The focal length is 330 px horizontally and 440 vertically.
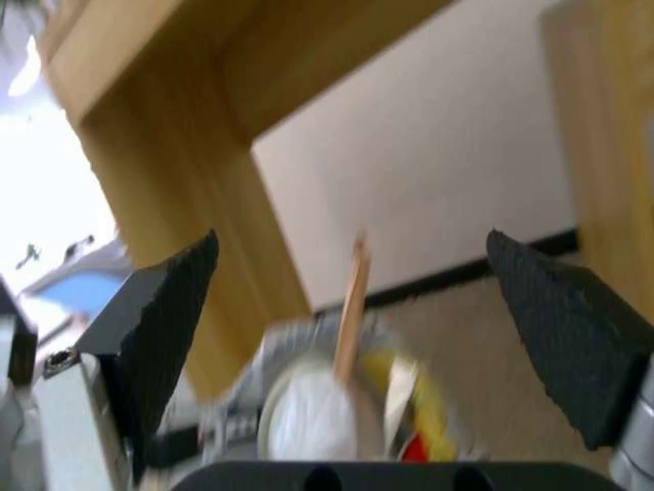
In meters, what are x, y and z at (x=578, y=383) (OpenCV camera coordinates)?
(0.063, 0.026, 0.081)

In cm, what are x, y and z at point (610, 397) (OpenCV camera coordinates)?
(6.4, 2.6, 7.3)

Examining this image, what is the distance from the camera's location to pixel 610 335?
72mm

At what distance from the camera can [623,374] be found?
6.9 cm

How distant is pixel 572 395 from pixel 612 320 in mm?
19

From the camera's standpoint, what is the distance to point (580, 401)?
8.1 centimetres

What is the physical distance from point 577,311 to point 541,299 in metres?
0.013

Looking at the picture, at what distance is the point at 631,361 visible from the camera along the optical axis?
2.66 inches

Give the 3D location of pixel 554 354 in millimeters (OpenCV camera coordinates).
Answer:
(63, 23, 90)

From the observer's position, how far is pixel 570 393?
0.084 m

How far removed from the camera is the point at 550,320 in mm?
91

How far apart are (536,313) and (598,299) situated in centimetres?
1.8

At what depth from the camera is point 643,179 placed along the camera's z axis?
294mm

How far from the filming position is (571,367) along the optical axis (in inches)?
3.30

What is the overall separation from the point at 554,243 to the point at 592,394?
0.961 m

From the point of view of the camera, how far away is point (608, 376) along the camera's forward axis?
0.073m
